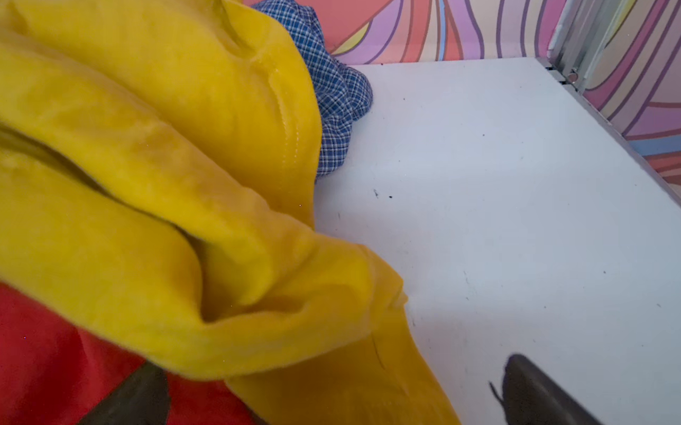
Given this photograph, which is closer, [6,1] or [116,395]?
[116,395]

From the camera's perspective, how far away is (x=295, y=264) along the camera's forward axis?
0.353ft

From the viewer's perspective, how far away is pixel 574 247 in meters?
0.227

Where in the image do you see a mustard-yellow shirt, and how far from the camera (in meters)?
(88, 131), 0.093 meters

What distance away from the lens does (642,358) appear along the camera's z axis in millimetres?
186

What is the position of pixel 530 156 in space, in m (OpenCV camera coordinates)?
(0.149, -0.043, 0.280)

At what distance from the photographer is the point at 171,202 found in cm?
9.4

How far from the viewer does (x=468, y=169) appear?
10.64 inches

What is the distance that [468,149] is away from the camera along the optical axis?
28.6 cm

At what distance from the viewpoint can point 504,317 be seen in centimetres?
19.9

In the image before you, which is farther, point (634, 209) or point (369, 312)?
point (634, 209)

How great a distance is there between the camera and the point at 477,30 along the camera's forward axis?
39.3cm

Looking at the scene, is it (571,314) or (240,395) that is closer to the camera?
(240,395)

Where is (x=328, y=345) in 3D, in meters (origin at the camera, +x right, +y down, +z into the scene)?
(-0.004, 0.038, 0.116)

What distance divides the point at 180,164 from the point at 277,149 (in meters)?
0.069

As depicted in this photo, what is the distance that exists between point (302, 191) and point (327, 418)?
9.3 cm

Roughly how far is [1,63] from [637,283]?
29.6 cm

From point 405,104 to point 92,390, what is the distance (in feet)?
0.958
